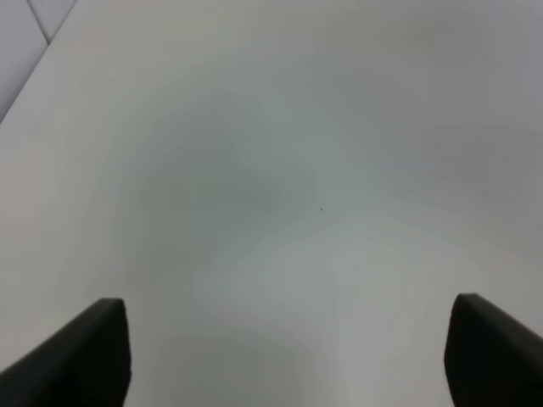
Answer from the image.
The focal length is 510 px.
(1) Is the surface at (288,118) farther from the camera than the surface at (232,236), or is it the other way around?
Solution: The surface at (288,118).
(2) The surface at (361,242): less than 20 centimeters from camera? Return a boolean.
Solution: False
(3) how far away is the surface at (361,242) from the surface at (232,236)
Report lengths in centimetres.
Solution: Approximately 9.9 centimeters.
(4) How far back from the lens is the surface at (88,186), in centimetres?
Solution: Approximately 43.4 centimeters.
(5) Camera distance of the surface at (181,162), in centimetres?
Solution: Approximately 44.7 centimeters.
(6) camera to the surface at (376,215) distance pls
Report lengths in centimetres.
Solution: Approximately 40.6 centimeters.
(7) How far does the surface at (514,102) lie from the point of view of this shot, in centimetres?
Solution: Approximately 47.6 centimeters.
